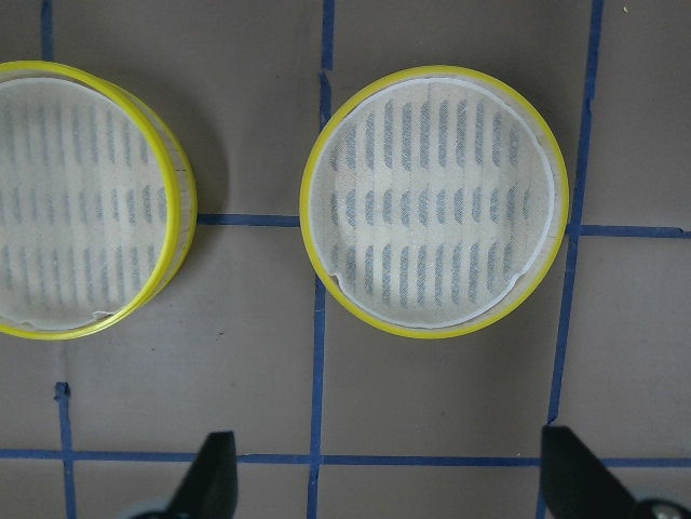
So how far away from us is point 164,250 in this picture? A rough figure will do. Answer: around 40cm
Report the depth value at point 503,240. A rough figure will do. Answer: around 45cm
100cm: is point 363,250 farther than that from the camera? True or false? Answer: false
